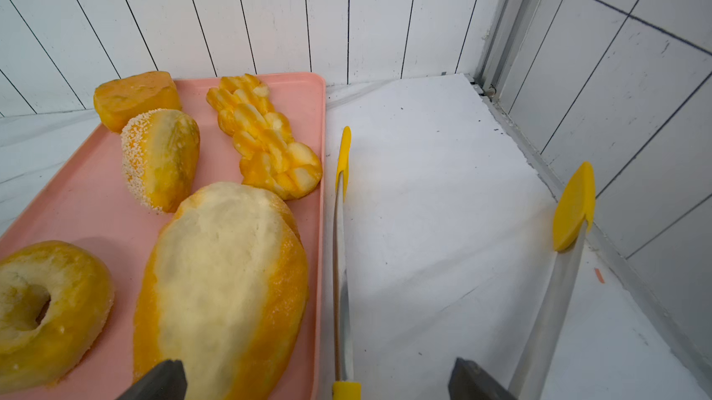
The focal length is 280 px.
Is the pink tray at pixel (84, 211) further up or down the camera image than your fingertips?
up

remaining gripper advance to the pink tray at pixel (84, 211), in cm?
17cm

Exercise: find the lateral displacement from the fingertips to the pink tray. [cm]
left 22cm

